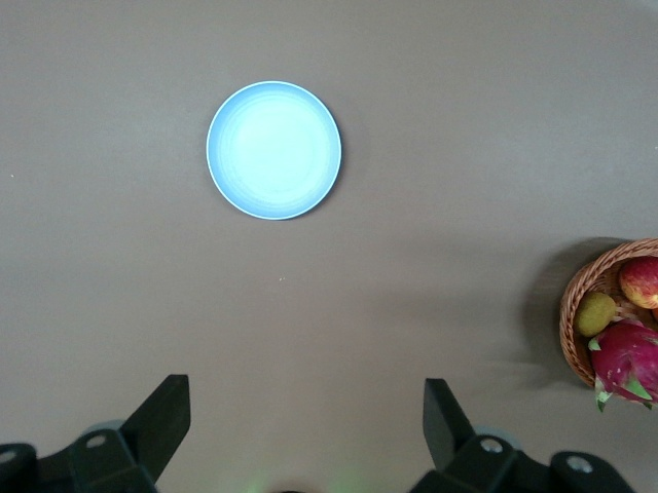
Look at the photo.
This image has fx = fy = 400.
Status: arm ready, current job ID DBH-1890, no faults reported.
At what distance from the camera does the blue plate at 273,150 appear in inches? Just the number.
23.4

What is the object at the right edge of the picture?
It is a wicker basket with fruit in it.

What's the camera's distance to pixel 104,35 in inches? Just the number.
22.9

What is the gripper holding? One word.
Nothing

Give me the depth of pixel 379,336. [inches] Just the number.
25.5

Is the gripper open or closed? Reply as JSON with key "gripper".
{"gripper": "open"}

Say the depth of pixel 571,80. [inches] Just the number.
22.6

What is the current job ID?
The job ID is DBH-1890.

